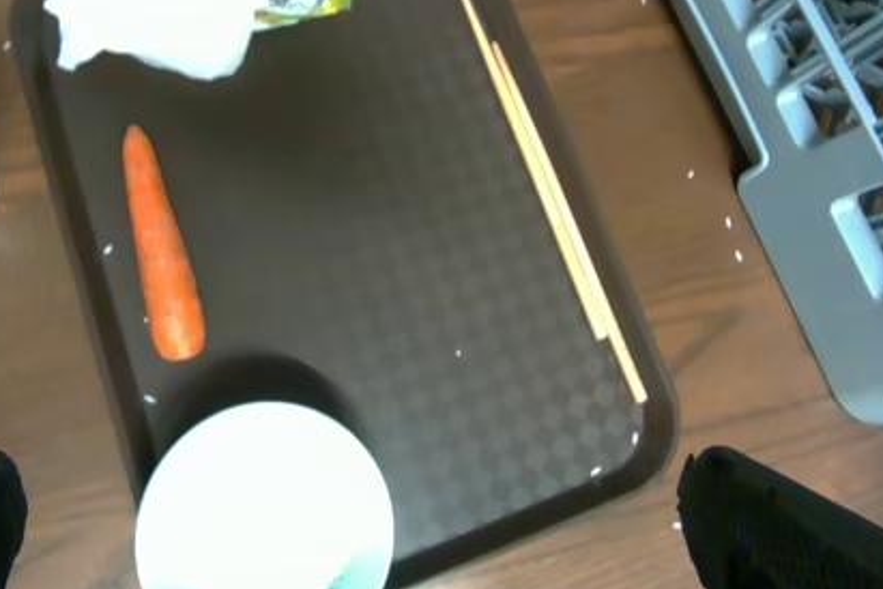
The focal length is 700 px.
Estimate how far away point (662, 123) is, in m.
0.461
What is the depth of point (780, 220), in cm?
43.0
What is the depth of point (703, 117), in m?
0.467
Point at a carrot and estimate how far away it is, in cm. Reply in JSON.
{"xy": [162, 252], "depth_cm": 37.4}
